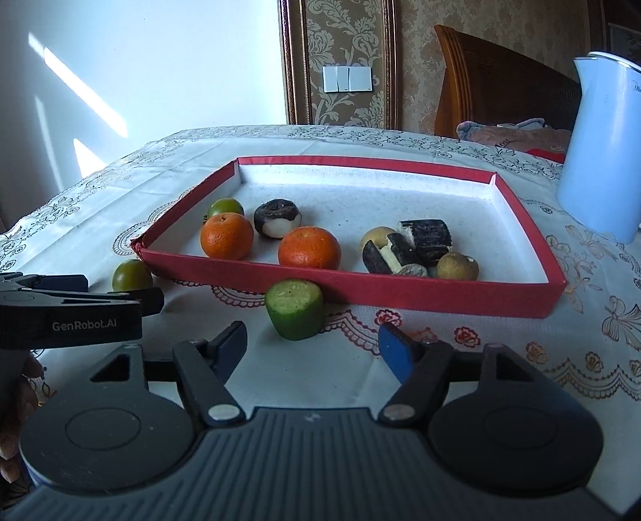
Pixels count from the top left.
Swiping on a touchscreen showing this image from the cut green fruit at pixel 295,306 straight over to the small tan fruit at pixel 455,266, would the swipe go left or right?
right
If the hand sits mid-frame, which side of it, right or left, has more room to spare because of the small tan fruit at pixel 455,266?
left
